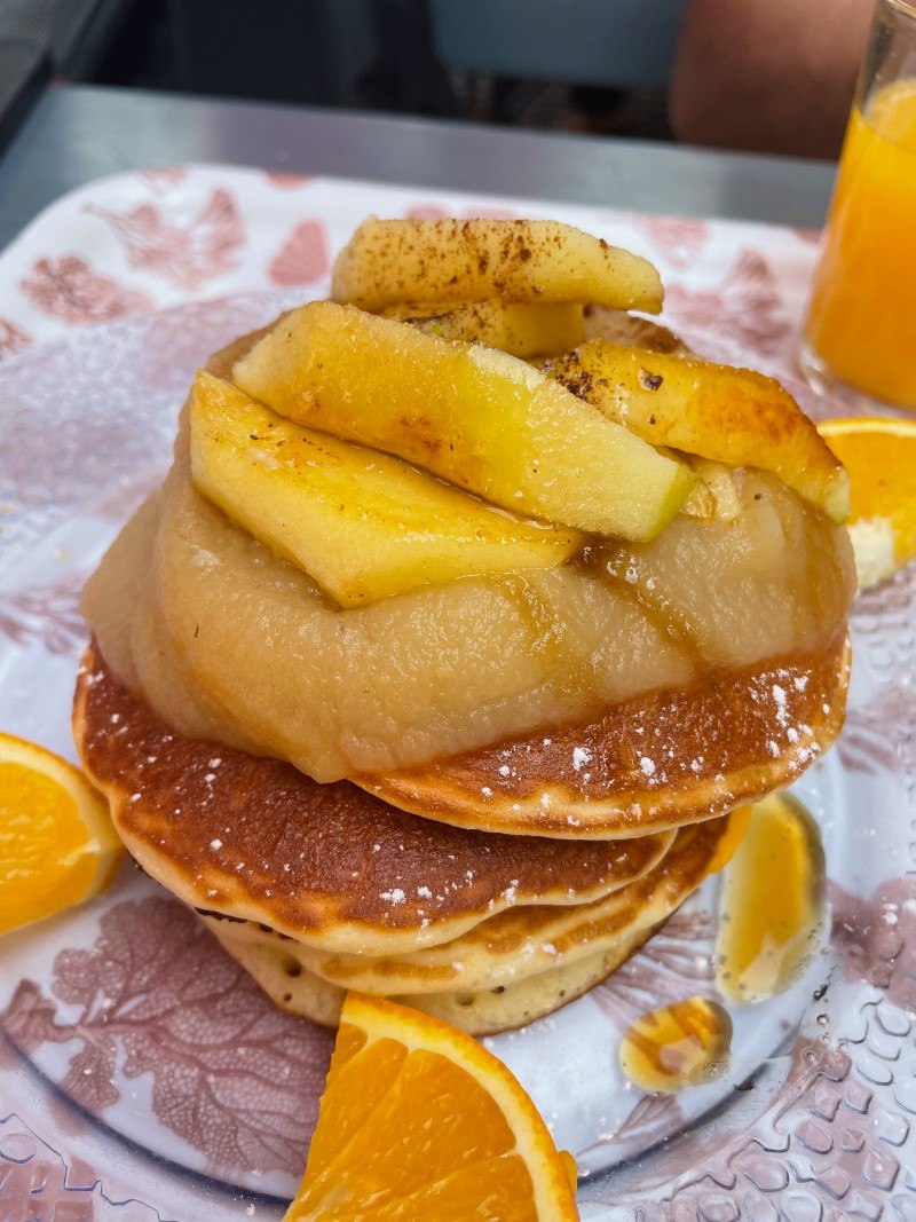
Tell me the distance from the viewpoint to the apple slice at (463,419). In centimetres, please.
21.4 cm
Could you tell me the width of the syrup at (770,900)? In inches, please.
0.7 in
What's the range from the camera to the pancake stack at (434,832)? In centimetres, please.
23.4 cm
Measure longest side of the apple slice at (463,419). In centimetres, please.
6.1 cm
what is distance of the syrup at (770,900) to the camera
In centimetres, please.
26.5 cm
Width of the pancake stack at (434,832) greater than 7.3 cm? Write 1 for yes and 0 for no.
1
